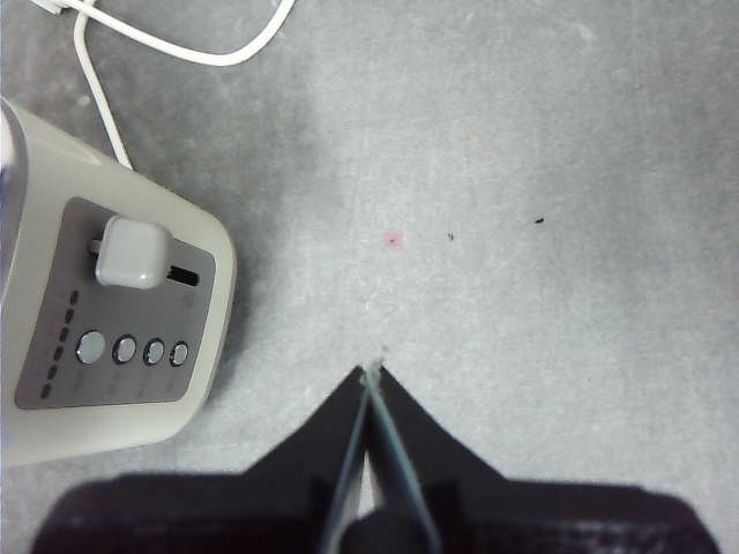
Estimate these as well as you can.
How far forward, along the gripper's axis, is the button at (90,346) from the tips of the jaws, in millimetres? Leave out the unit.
79
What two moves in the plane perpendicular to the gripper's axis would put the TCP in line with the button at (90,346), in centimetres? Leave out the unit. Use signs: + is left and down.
(12.1, 3.5)
